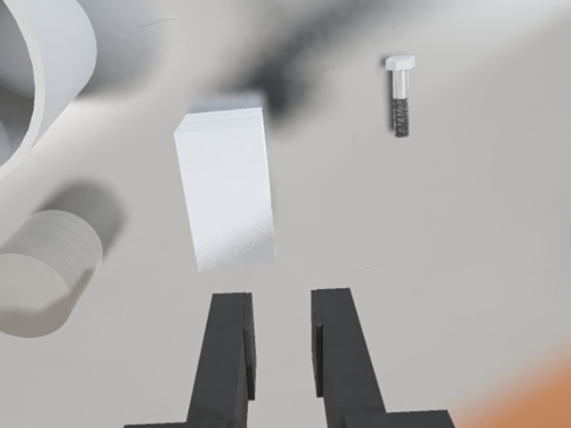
[request] Does the block @ [227, 188] lie beyond 20 inches of the camera? Answer in JSON.
[reply] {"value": false}
[request] Camera distance of the bolt @ [401, 92] (inches)? Answer in JSON.
[reply] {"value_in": 9.5}
[request] how far behind point [10, 131], depth-wise, is point [111, 227] (inches)? Answer in JSON.
[reply] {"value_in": 2.8}
[request] Under 20 inches from the camera, the cylinder @ [45, 272]? Answer in JSON.
[reply] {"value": true}
